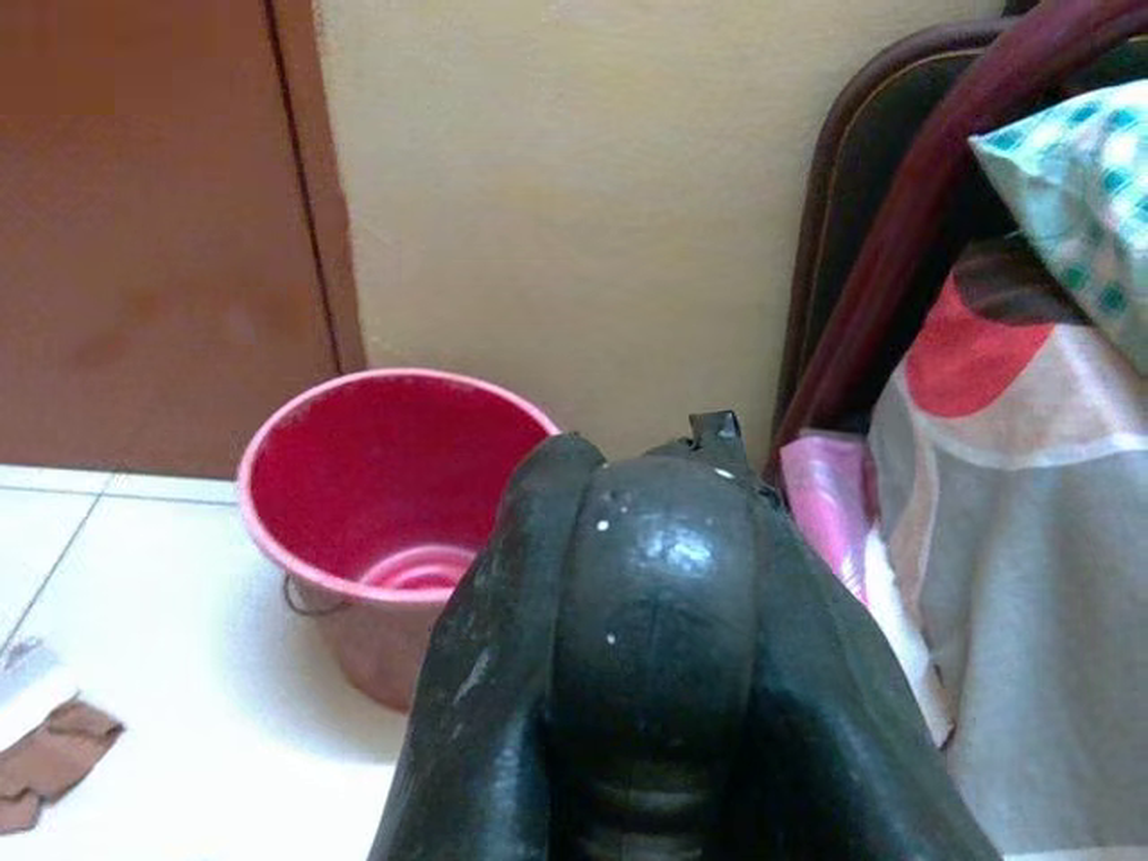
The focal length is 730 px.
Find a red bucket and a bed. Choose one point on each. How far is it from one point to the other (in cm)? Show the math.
Red bucket: pixel (386, 521), depth ≈ 83.2 cm
Bed: pixel (1023, 537), depth ≈ 41.1 cm
Offset across the image ≈ 47.2 cm
Depth offset = 83.2 - 41.1 = 42.1 cm
Total distance = √(offset across the image² + depth offset²) = √(47.2² + 42.1²) = 63.2 cm
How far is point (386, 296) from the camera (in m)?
0.743
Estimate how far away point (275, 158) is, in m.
0.650
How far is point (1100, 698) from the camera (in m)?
0.360
